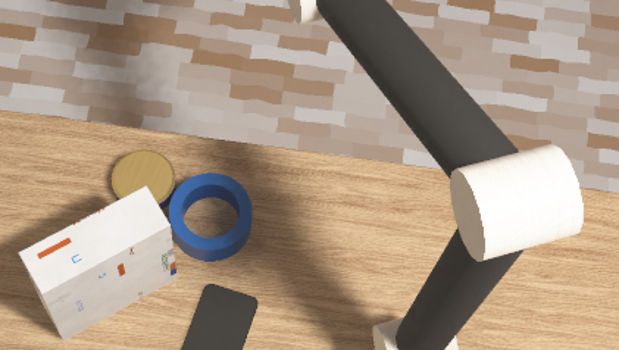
### How far away from the viewer does the can at x=144, y=172 sit? A rough figure will do.
1.7 m

### how far between the spot at pixel x=205, y=113 and the can at x=144, y=172
A rough figure will do.
0.7 m

### Distance of the phone at x=212, y=346 from the lens? A rough figure will do.
1.6 m

### Do you think the spot at pixel x=616, y=149 or the spot at pixel x=316, y=244 is closer to the camera?
The spot at pixel x=316, y=244

### depth of the spot at pixel x=105, y=261
A rough figure will do.
1.5 m

### Distance of the spot at pixel x=144, y=112 from the lens? A rough figure will do.
2.4 m

